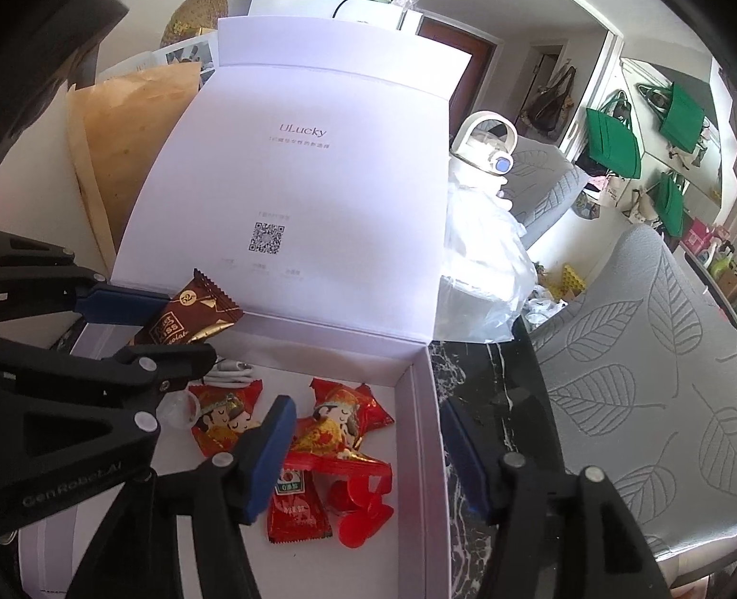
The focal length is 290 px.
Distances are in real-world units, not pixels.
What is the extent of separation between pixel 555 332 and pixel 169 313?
45.2cm

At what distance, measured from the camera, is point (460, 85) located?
282.9cm

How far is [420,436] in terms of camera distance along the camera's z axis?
6.06 inches

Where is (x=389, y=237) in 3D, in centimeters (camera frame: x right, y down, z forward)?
(1.3, -3.9, 18.3)

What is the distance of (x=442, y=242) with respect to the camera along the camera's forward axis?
19.0 centimetres

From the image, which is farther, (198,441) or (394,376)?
(394,376)

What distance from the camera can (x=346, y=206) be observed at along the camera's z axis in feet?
0.592

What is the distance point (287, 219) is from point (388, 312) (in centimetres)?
8.4

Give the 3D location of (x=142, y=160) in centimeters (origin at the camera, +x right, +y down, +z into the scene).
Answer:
(-19.6, -12.8, 17.8)

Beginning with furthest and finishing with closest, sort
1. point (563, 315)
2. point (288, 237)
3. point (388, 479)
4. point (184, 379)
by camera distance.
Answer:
point (563, 315)
point (288, 237)
point (388, 479)
point (184, 379)

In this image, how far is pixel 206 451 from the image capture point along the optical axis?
0.125 meters

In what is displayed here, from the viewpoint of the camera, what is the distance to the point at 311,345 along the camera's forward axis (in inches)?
7.09

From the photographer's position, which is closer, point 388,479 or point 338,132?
point 388,479

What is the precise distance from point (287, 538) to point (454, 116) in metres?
4.106

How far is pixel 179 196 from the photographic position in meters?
0.161

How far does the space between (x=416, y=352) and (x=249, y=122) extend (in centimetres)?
20.7

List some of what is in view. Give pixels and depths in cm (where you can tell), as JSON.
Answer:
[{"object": "clear plastic bag", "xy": [483, 261]}, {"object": "box lid", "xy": [297, 184], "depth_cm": 17.7}, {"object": "black marble table", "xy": [488, 375], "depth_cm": 25.1}, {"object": "brown paper bag", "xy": [126, 151]}, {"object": "red ketchup sachet", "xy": [295, 509], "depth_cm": 12.7}]

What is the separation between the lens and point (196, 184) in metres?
0.165
